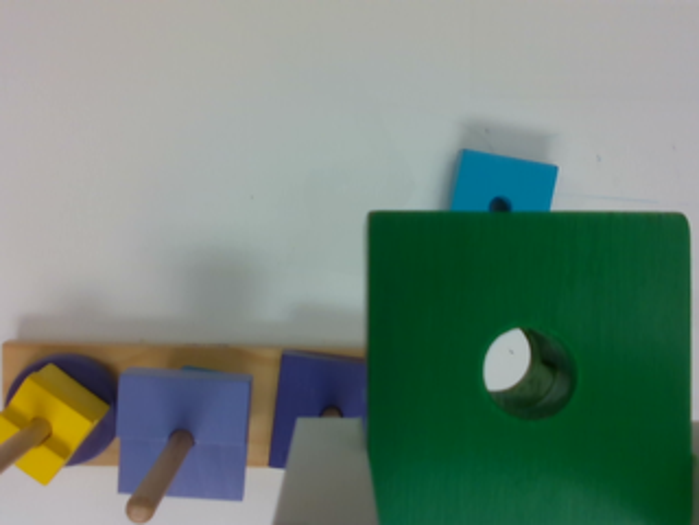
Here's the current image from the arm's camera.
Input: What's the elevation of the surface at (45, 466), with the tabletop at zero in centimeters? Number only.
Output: 6.8
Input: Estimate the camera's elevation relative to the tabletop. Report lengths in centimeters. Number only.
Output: 48.8
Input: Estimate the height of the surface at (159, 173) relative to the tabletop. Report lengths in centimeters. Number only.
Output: 0.0
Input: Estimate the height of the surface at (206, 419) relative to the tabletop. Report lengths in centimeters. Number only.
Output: 8.8
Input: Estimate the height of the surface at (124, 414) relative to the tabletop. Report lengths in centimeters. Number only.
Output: 8.9
